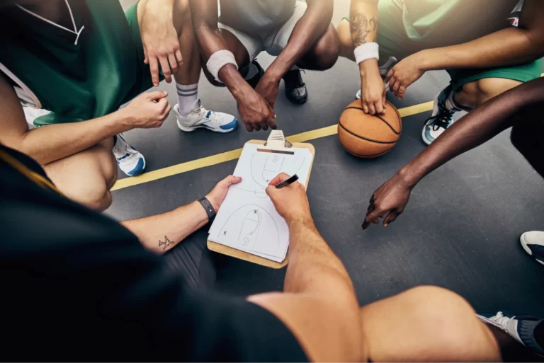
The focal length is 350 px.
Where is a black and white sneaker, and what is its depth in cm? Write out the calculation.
Location: (518, 328)
Opposite edges: (478, 314), (543, 347)
Apparent size = √((543 - 478)² + (347 - 314)²) = 73 px
Real size ≈ 19.9 cm
Distance = focal length · real size / apparent size = 350 · 19.9 / 73 = 95.4 cm
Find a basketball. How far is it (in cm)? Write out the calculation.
Location: (369, 130)
Opposite edges: (338, 131), (401, 129)
Apparent size = √((401 - 338)² + (131 - 129)²) = 63 px
Real size ≈ 23.7 cm
Distance = focal length · real size / apparent size = 350 · 23.7 / 63 = 131.7 cm
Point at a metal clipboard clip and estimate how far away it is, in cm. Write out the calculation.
Location: (277, 144)
Opposite edges: (257, 148), (292, 146)
Apparent size = √((292 - 257)² + (148 - 146)²) = 35 px
Real size ≈ 11.7 cm
Distance = focal length · real size / apparent size = 350 · 11.7 / 35 = 117.0 cm
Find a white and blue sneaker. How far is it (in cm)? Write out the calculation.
Location: (206, 120)
Opposite edges: (176, 116), (237, 124)
Apparent size = √((237 - 176)² + (124 - 116)²) = 62 px
Real size ≈ 27.6 cm
Distance = focal length · real size / apparent size = 350 · 27.6 / 62 = 155.8 cm
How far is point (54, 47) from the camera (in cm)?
107.3
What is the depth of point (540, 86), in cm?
95.7
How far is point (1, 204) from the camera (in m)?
0.43
